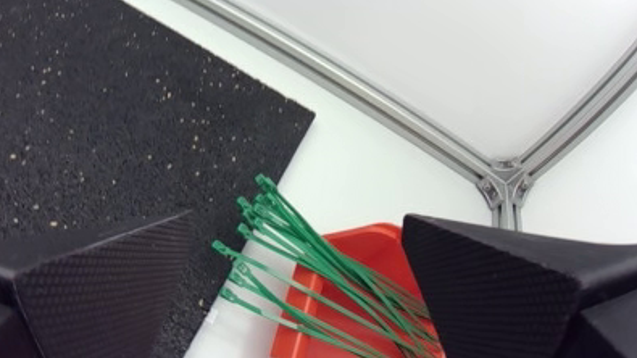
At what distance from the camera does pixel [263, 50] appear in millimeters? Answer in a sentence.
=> It's roughly 560 mm from the lens.
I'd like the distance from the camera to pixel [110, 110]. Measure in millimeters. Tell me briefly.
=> Close to 366 mm.
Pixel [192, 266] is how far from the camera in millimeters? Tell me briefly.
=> Roughly 326 mm.
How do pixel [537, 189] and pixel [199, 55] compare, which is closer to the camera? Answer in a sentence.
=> I'd say pixel [199, 55].
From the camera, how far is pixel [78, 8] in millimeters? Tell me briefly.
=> Close to 416 mm.
